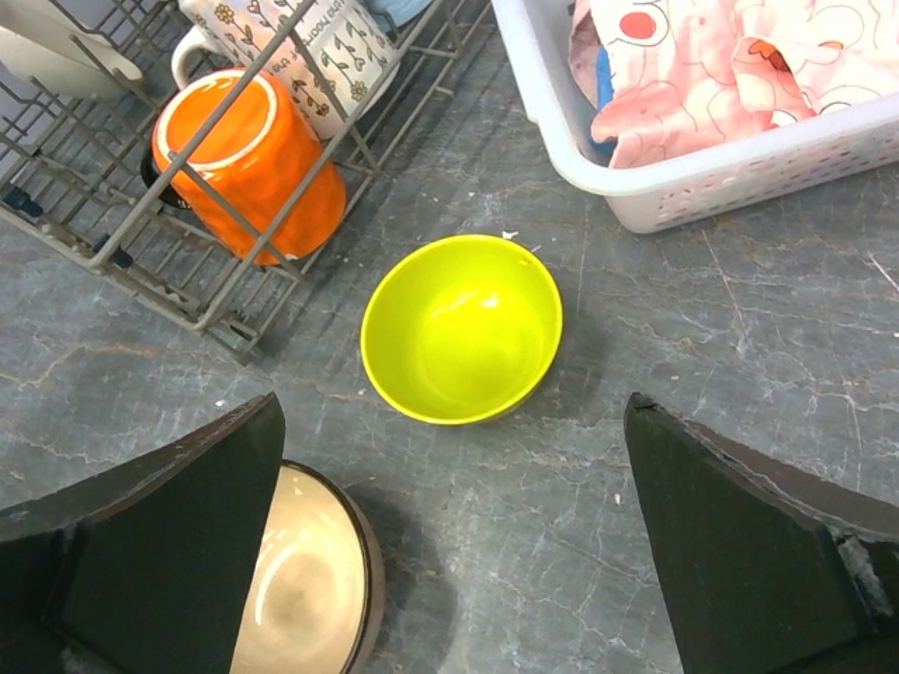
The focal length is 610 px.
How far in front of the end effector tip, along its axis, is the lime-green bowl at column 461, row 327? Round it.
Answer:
About 6 inches
